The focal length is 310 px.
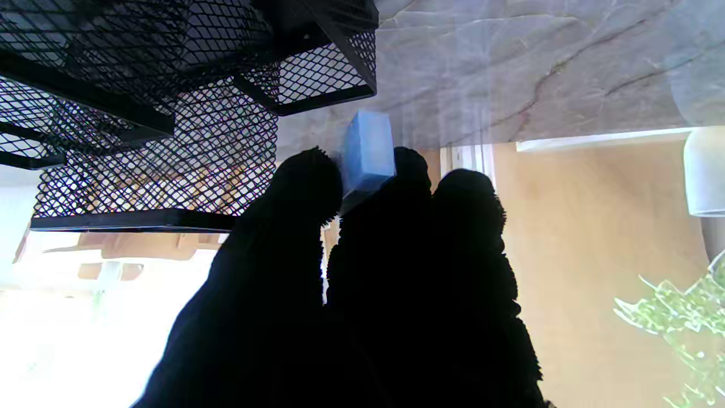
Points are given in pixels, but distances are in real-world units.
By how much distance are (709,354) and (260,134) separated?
351 mm

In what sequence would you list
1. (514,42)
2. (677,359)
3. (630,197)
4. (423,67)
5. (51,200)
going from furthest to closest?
1. (630,197)
2. (677,359)
3. (423,67)
4. (514,42)
5. (51,200)

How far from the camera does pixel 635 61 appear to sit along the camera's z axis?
17.2cm

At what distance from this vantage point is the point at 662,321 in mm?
237

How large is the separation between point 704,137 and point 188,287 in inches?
20.42

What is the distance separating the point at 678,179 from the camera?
26.1 cm

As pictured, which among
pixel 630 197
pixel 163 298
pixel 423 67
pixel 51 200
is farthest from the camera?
pixel 163 298

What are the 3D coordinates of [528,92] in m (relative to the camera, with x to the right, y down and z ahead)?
(0.117, -0.078, 0.208)

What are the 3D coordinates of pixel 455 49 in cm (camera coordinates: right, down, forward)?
(5.4, -8.5, 16.5)

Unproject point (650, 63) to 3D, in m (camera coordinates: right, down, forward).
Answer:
(0.169, -0.082, 0.173)

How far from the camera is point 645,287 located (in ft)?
0.811

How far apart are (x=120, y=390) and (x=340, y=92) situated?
0.399 m

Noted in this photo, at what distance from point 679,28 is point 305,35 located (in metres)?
0.181

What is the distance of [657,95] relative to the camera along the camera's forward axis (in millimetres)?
208

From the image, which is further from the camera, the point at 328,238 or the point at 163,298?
the point at 163,298

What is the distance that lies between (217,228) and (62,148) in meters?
0.091

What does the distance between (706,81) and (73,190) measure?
35.5cm

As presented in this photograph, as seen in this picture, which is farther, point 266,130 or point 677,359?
point 677,359

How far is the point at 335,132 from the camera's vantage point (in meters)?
0.281

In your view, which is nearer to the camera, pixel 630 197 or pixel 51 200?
pixel 51 200

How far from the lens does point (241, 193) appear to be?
0.403ft

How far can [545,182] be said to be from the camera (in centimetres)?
29.0

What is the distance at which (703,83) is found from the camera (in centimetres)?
19.2
